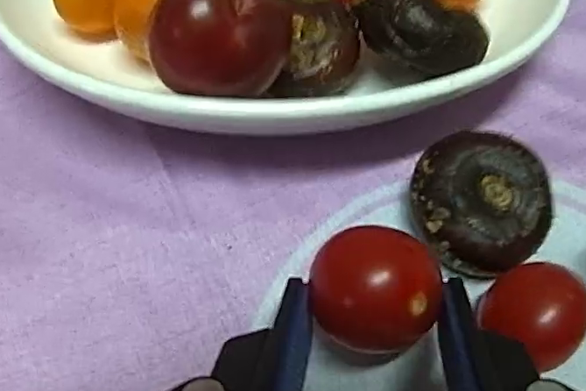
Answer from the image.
Which half of the photo should I crop off to keep the dark round fruit seen at 483,204, right or left?

left

Which direction, right or left, would the dark round fruit seen at 483,204 need to go to end up on the other side of the red cherry tomato seen at 375,289 as seen by the camera?

left

